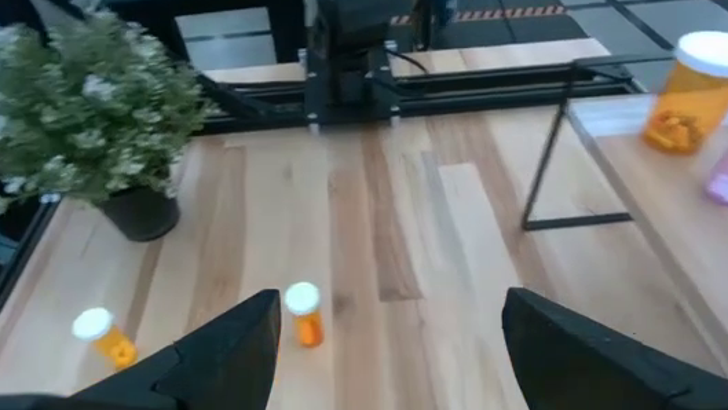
Moving left or right — which one takes the gripper toward the small orange medicine bottle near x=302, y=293?
Answer: left
moving the gripper 400 mm forward: do the fingertips end up past the small orange medicine bottle? (yes/no)
Answer: yes
